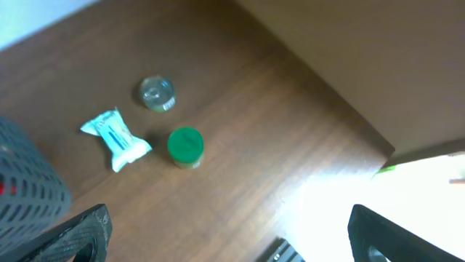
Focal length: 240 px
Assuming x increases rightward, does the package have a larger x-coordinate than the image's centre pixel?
no
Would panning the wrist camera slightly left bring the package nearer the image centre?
yes
